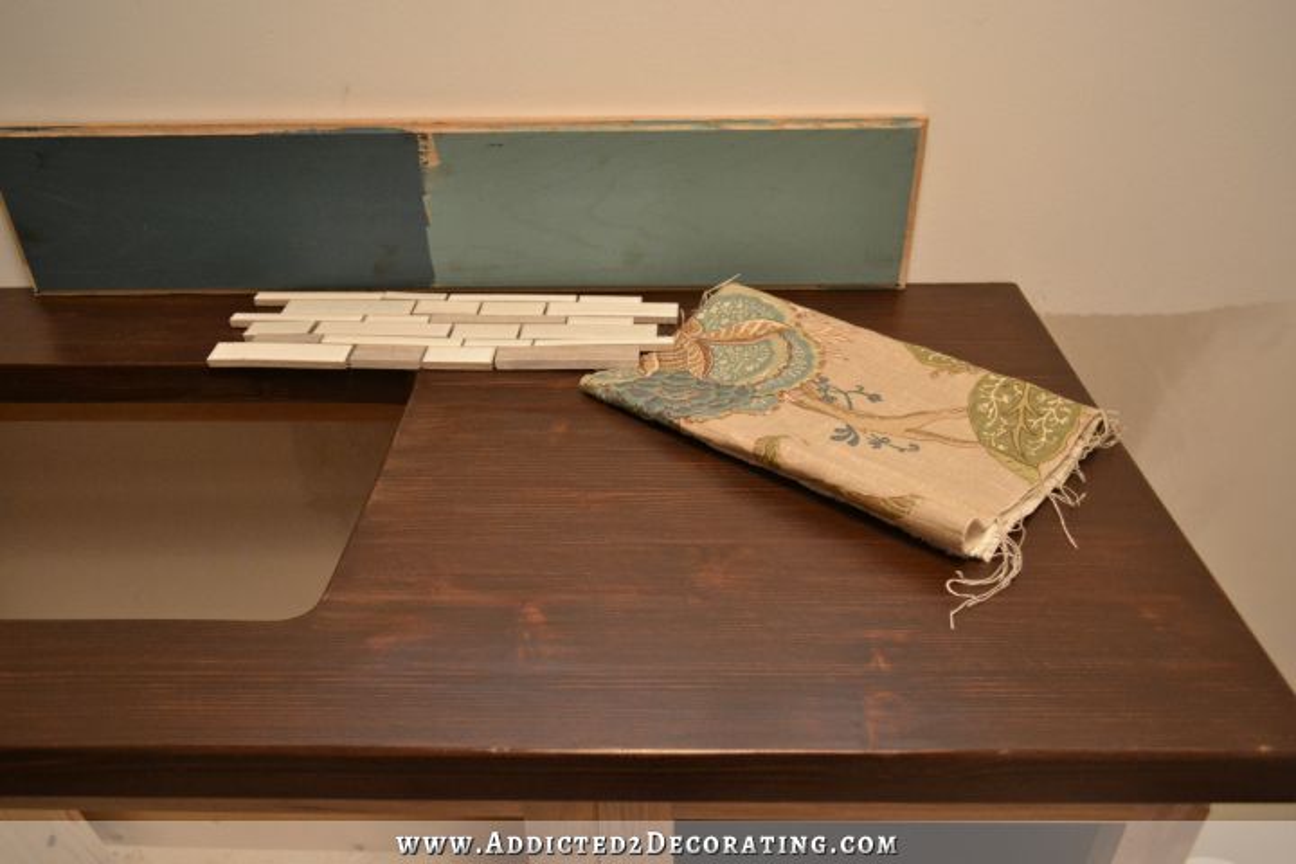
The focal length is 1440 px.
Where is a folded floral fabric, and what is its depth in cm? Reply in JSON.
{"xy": [870, 423], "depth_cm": 83.3}
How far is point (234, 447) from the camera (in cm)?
110.6
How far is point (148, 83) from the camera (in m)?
0.93
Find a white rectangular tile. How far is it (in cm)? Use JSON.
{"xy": [567, 357], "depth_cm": 89.8}
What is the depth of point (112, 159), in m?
0.94
